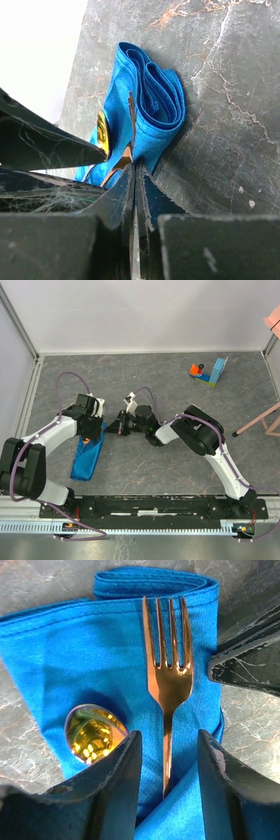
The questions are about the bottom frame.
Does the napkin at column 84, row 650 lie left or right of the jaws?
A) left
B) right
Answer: A)
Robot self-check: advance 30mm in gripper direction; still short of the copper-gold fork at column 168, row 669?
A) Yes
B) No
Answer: B)
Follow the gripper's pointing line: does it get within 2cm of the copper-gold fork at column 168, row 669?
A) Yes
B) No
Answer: B)
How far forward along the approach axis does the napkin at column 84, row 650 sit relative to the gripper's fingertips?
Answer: 0.9in
